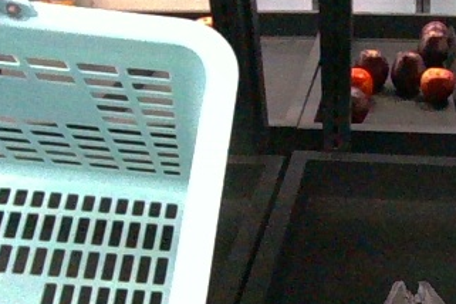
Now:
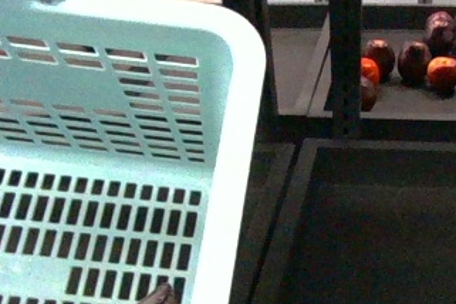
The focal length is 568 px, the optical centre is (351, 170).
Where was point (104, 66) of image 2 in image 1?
[76, 80]
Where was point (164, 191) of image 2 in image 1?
[139, 204]
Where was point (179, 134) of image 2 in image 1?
[154, 147]
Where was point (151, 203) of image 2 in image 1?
[126, 218]
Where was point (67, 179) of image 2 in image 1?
[40, 195]
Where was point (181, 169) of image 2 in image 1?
[157, 183]
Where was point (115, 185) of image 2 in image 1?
[90, 200]
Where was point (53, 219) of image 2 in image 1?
[26, 235]
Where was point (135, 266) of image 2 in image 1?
[111, 281]
